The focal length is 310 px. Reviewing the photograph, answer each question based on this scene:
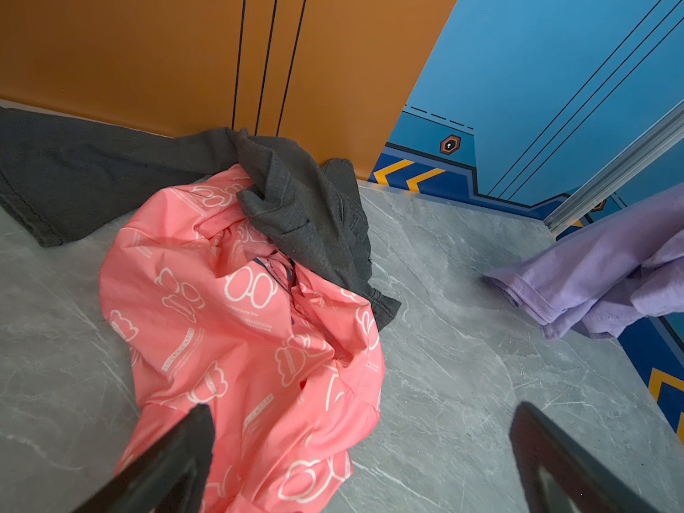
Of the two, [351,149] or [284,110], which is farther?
[351,149]

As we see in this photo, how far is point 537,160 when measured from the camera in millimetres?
670

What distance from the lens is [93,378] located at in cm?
31.4

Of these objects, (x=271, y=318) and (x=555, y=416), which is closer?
(x=271, y=318)

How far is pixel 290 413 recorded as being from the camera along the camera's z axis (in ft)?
0.749

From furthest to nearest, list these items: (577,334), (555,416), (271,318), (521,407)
(577,334), (555,416), (271,318), (521,407)

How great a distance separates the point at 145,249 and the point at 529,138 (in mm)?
707

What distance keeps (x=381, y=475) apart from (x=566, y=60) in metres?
0.667

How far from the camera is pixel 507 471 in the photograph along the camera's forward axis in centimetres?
39.4

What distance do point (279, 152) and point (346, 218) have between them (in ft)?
0.434

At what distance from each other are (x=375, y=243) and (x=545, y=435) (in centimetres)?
46.4

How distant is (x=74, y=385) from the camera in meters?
0.307

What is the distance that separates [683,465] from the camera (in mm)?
500

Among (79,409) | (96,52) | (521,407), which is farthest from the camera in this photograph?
(96,52)

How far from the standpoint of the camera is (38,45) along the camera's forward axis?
42.2cm

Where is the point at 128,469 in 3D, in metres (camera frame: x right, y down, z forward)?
(-0.046, 0.043, 0.072)

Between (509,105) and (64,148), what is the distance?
697mm

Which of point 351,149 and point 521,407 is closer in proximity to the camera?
point 521,407

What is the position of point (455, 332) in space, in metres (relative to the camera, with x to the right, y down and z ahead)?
(0.186, 0.115, 0.489)

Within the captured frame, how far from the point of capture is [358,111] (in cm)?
53.3

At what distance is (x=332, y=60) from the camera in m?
0.464

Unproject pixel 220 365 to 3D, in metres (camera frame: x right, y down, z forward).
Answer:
(-0.102, 0.086, 0.274)

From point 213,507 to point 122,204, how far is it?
34.8 cm
